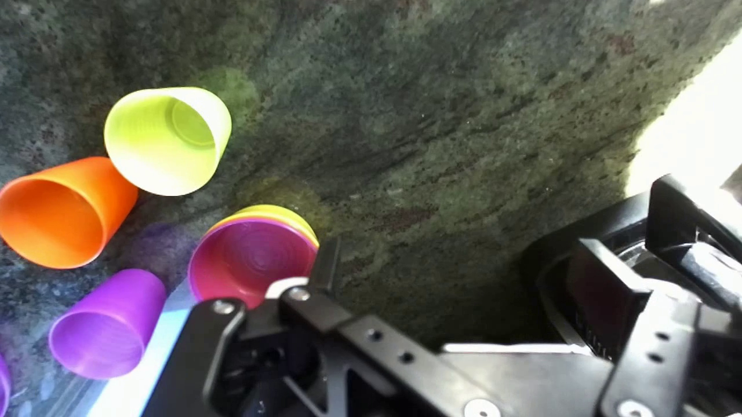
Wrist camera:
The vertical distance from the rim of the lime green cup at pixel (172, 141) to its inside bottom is 8.3 cm.
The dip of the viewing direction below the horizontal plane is 65 deg.
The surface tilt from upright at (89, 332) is 54 deg.
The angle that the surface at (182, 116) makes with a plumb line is 85 deg.
